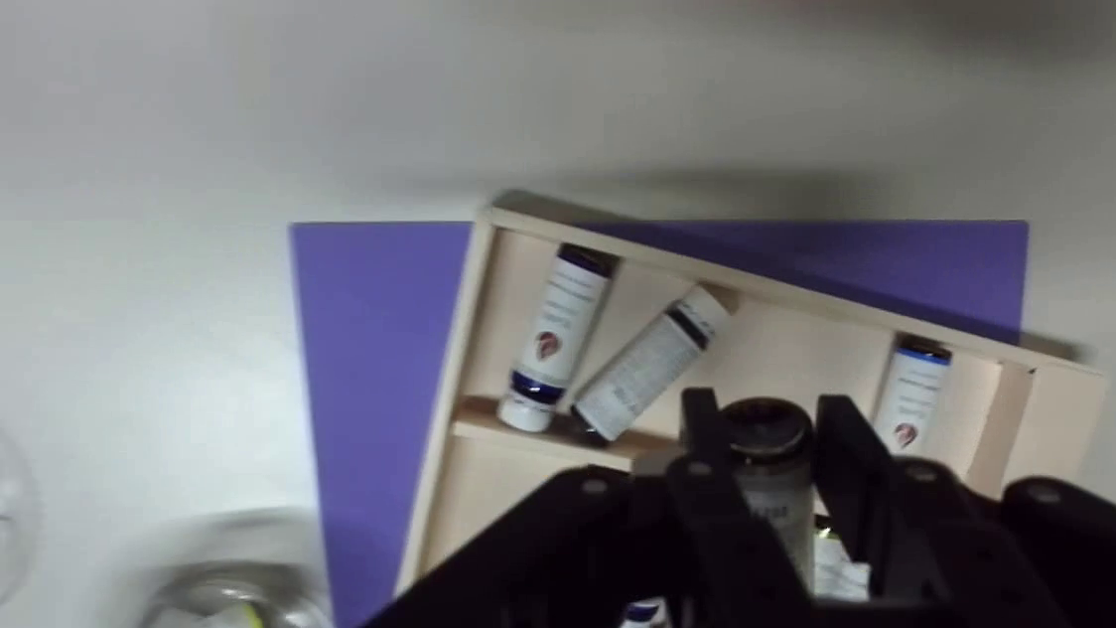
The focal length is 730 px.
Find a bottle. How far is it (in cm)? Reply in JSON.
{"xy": [659, 354], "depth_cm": 30.3}
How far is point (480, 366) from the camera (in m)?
0.313
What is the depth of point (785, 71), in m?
0.313
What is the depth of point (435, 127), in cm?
29.9
